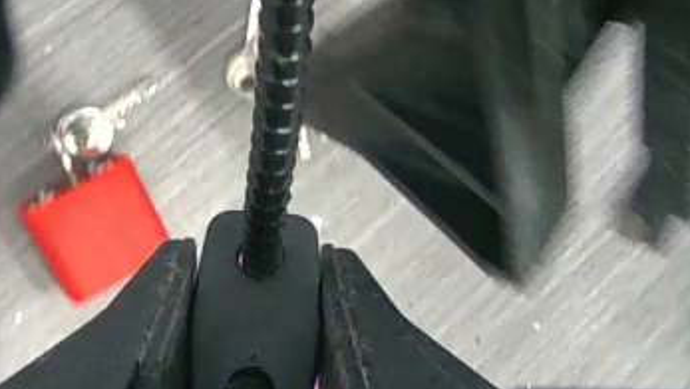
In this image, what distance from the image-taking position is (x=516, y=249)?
0.17 m

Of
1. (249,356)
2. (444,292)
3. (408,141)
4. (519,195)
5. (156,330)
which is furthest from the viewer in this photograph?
(444,292)

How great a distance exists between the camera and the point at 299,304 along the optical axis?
0.13m

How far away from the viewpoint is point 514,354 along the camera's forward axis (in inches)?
13.01

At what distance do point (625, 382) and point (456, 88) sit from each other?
0.23 m

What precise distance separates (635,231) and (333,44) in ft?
0.23

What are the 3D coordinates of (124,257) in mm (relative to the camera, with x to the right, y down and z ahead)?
(-62, 18, 238)

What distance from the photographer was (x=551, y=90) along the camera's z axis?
0.14 metres

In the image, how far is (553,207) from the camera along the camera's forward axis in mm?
161

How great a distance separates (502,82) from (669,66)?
24mm

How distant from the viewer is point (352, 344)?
0.10 metres

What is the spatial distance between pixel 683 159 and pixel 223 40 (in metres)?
0.16

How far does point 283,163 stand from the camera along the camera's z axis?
0.11 metres

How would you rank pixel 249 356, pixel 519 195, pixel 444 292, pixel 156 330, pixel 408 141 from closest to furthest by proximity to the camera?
pixel 156 330
pixel 249 356
pixel 519 195
pixel 408 141
pixel 444 292

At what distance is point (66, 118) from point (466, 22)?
0.15 metres

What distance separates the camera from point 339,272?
0.12 m

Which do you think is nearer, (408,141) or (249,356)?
(249,356)

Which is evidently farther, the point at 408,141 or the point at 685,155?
the point at 408,141

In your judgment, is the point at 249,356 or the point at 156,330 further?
the point at 249,356

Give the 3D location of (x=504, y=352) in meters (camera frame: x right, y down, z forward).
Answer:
(0.058, 0.058, 0.328)

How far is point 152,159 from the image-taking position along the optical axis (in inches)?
10.15

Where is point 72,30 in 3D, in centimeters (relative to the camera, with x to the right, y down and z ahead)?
(-8.0, -4.8, 24.3)

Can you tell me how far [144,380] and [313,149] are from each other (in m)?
0.20
